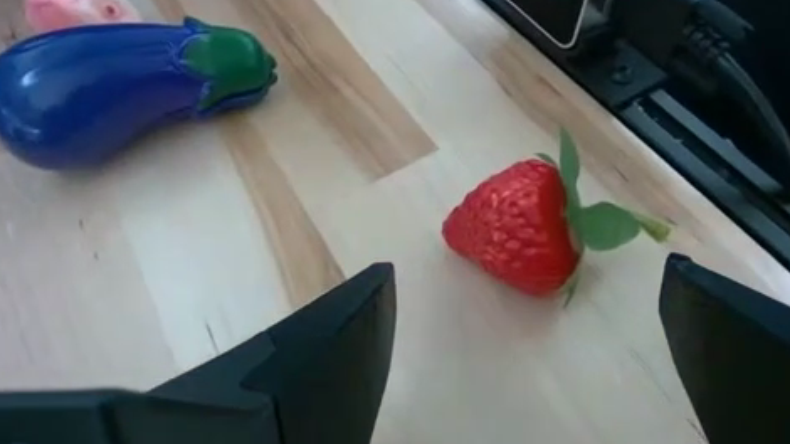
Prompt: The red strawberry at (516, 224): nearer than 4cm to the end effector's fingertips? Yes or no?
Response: Yes.

